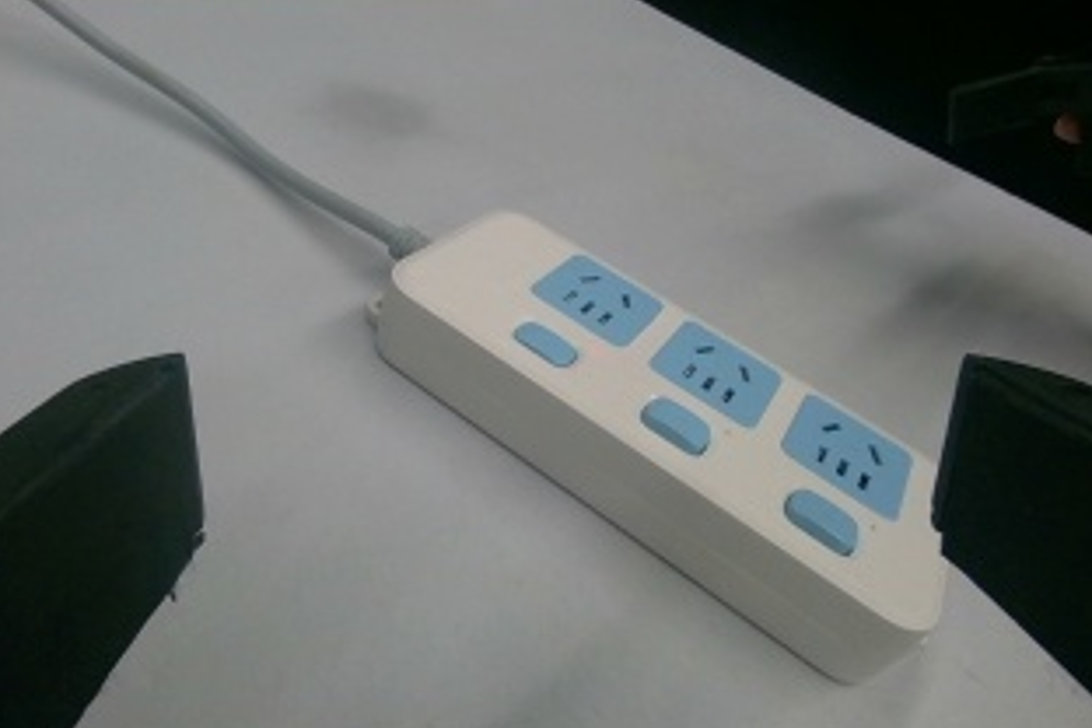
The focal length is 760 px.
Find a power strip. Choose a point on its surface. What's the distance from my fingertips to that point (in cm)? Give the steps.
Where the fingertips would meet: at (566, 372), depth ≈ 11.2 cm
Power strip: at (729, 467), depth ≈ 19.0 cm
Forward = object depth - fingertip depth = 19.0 - 11.2 = 7.8 cm
Right of the fingertips ≈ 4.9 cm
Down from the fingertips ≈ 2.8 cm
Total distance = sqrt(forward^2 + right^2 + down^2) = sqrt(7.8^2 + 4.9^2 + 2.8^2) = 9.6 cm
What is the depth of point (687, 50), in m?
0.582
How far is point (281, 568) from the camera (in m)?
0.168
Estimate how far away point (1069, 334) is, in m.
0.379
